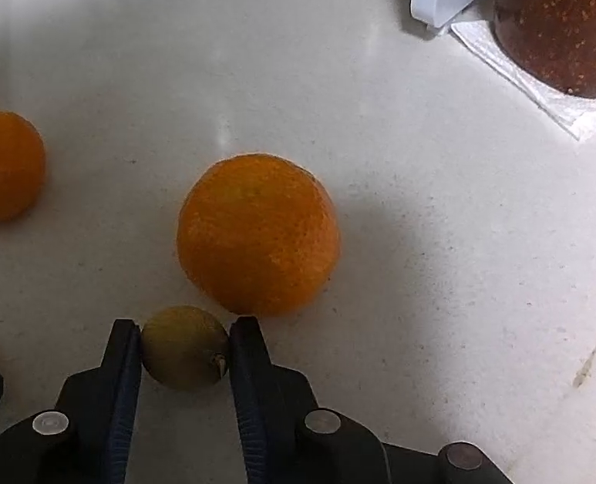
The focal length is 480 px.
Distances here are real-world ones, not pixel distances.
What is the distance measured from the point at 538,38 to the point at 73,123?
0.227 metres

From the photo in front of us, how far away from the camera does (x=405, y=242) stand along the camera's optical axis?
0.160 metres

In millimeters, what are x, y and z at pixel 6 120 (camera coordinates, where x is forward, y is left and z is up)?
(140, 101, 43)

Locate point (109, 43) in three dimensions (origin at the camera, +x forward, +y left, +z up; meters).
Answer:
(0.227, 0.099, 0.108)

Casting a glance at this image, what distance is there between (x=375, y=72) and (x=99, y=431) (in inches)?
7.62

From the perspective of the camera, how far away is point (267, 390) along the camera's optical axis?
9.4cm

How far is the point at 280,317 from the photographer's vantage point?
0.141 metres

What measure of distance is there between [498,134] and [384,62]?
6.7cm

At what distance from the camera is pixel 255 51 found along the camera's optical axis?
0.728 feet

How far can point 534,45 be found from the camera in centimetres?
20.4

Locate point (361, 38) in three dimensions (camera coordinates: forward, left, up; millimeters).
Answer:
(232, -37, 104)

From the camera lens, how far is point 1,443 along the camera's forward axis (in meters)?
0.065

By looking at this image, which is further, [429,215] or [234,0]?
[234,0]

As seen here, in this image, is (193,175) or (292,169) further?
(193,175)

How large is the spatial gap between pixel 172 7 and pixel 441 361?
23.8 cm

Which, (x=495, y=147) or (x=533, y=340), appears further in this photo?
(x=495, y=147)

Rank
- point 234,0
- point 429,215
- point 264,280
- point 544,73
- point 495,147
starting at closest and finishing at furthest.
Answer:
point 264,280 < point 429,215 < point 495,147 < point 544,73 < point 234,0

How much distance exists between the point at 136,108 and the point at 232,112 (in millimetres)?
43

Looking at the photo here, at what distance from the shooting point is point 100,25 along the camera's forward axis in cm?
24.0

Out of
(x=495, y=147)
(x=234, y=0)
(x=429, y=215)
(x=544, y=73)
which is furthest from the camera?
(x=234, y=0)

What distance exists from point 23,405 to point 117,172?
0.312ft

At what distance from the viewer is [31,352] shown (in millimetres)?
127

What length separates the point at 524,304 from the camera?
0.147 m
